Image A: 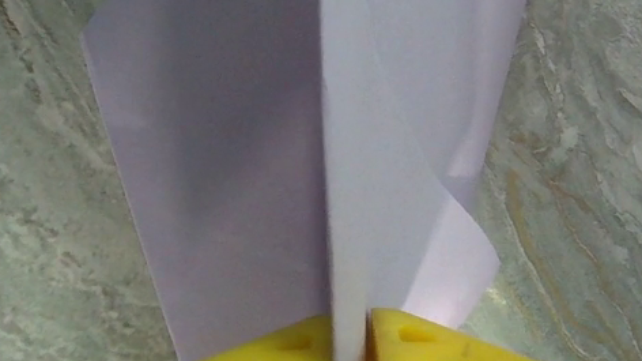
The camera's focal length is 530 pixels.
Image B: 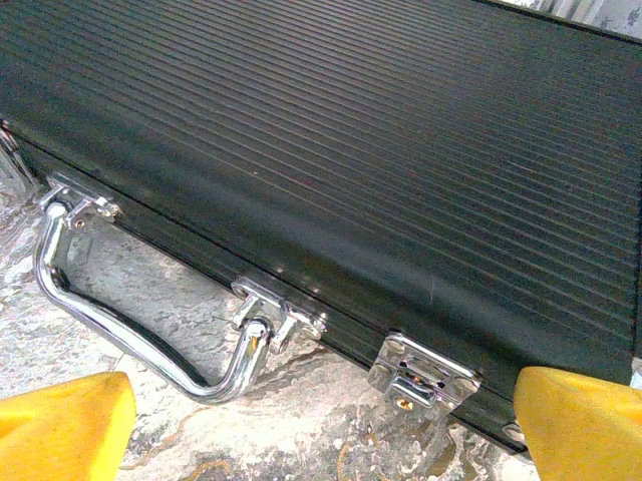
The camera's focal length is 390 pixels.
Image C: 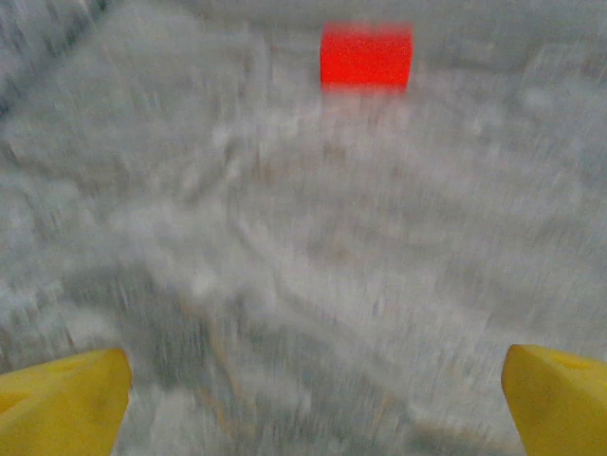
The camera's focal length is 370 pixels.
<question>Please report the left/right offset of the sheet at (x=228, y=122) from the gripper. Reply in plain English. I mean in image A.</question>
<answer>To be in line with the sheet at (x=228, y=122), the fingertips should slide 2.8 centimetres left.</answer>
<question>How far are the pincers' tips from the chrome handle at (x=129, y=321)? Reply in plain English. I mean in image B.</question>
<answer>The distance separating the chrome handle at (x=129, y=321) from the fingertips is 9.5 centimetres.</answer>
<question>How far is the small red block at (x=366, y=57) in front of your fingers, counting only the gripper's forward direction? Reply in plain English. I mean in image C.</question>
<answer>In the gripper's forward direction, the gap from the tips to the small red block at (x=366, y=57) measures 20.3 centimetres.</answer>
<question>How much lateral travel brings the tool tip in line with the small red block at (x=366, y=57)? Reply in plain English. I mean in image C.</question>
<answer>Compared with the fingertips, the small red block at (x=366, y=57) sits off to the side by 3.5 centimetres right.</answer>
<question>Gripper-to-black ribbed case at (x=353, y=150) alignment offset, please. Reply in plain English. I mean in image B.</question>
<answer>The planar move that aligns the end effector with the black ribbed case at (x=353, y=150) is 0.9 centimetres right and 4.4 centimetres up.</answer>
